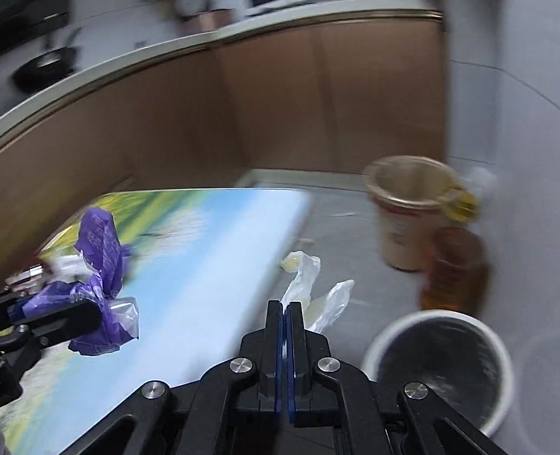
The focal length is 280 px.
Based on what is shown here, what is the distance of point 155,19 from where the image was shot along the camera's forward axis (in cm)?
119.6

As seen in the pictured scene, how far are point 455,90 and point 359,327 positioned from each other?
70.9 centimetres

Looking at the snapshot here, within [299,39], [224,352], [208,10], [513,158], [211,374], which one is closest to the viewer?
[211,374]

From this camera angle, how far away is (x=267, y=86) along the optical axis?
1051 millimetres

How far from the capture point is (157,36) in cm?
125.2

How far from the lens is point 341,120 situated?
1.01 meters

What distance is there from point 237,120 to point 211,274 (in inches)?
42.36

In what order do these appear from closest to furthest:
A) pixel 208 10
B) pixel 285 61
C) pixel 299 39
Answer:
pixel 299 39 → pixel 285 61 → pixel 208 10

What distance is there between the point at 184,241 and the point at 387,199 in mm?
502

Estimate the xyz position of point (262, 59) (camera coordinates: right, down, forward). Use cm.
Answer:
(-7.0, -67.4, 98.0)

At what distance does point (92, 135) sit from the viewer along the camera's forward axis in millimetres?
662

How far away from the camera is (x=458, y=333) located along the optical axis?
386mm

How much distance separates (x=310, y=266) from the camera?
0.16 meters

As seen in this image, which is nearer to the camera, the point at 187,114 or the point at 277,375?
the point at 277,375

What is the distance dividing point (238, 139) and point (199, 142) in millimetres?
248

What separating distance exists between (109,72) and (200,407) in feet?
3.05

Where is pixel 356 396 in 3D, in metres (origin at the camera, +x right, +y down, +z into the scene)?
(0.021, 0.045, 0.064)

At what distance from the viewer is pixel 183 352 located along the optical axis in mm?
235

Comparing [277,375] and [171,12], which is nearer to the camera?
[277,375]

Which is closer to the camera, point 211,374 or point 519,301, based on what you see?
point 211,374

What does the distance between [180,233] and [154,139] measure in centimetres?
64.1

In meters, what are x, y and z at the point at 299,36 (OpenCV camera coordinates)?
(0.069, -0.699, 0.854)

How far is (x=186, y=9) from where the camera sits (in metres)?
1.23
